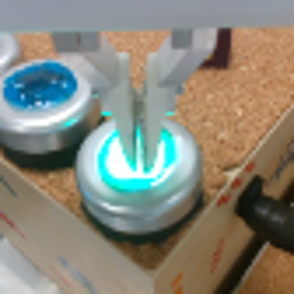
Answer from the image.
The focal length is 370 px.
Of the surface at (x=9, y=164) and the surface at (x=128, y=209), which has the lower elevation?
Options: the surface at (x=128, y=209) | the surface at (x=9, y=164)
the surface at (x=9, y=164)
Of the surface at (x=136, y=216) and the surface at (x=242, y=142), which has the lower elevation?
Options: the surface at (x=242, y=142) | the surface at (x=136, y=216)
the surface at (x=242, y=142)
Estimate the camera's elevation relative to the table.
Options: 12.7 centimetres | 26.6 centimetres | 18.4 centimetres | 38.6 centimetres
18.4 centimetres
